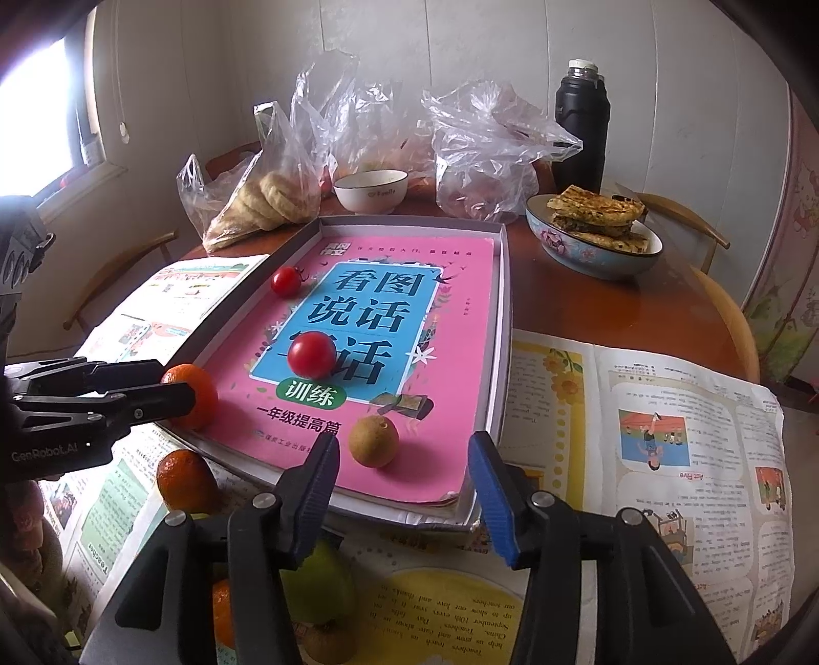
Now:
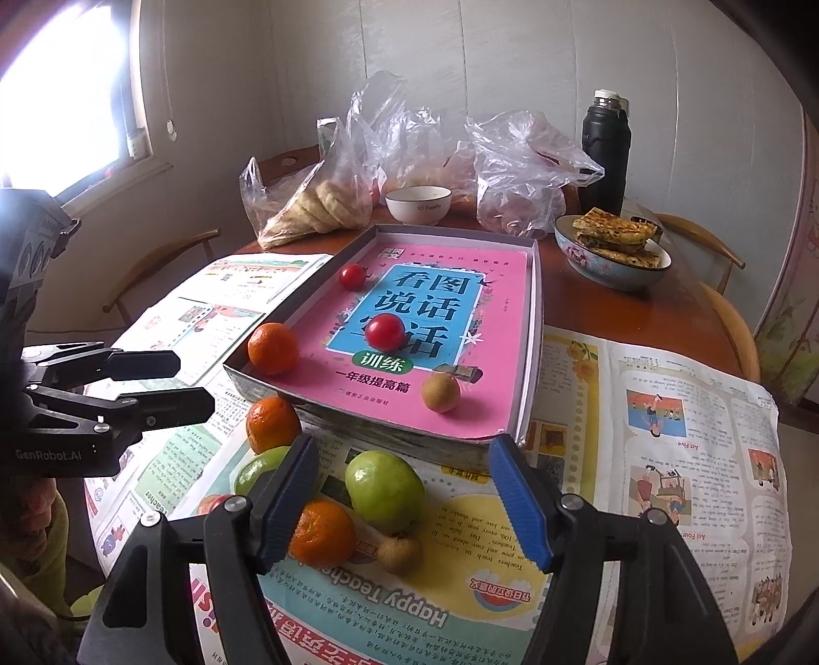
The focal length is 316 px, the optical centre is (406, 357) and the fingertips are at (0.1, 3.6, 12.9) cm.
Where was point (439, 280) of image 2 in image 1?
[387, 279]
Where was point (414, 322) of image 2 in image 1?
[352, 336]
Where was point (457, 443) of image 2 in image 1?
[397, 509]
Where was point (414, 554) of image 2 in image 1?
[345, 647]
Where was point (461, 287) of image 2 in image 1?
[413, 287]
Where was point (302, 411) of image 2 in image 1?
[214, 464]
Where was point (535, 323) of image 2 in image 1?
[502, 328]
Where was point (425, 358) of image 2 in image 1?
[362, 386]
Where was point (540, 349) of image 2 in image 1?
[508, 363]
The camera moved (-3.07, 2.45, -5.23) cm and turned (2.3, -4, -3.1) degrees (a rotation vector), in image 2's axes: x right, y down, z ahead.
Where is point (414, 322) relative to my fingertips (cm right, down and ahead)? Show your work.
In image 1: (352, 336)
Lens distortion: small
With the camera's turn undone = (352, 336) rotated by (-2.3, 4, 3.1) degrees = (375, 347)
Parallax in x = 375 − 414 = -39 px
Pixels from centre = 375 − 406 = -31 px
Depth = (focal length × move right − pixels from centre × move ahead) ÷ parallax = (316 × (-3.07) − (-31) × (-5.23)) ÷ (-39) = (-970.12 − 162.13) ÷ (-39) = -1132.25 ÷ (-39) = 29.0 cm
Right of the camera = (x − centre x) × depth ÷ focal length = (414 − 406) × 29.0 ÷ 316 = 0.7 cm
Down from the camera = (y − centre y) × depth ÷ focal length = (322 − 357) × 29.0 ÷ 316 = -3.2 cm
From the fingertips = (right, down, depth) − fingertips = (0.7, -3.2, 29.0) − (0.1, 3.6, 12.9) = (0.6, -6.8, 16.1) cm
Between the fingers? no
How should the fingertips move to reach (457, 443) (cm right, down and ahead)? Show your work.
In image 1: (397, 509)
Lens distortion: too large to triangulate
Estimated depth ≈ 16.3 cm
Right of the camera ≈ 2.7 cm
Down from the camera ≈ 4.6 cm
From the fingertips = (right, down, depth) − fingertips = (2.7, 4.6, 16.3) − (0.1, 3.6, 12.9) = (2.6, 1.0, 3.4) cm
Between the fingers? no
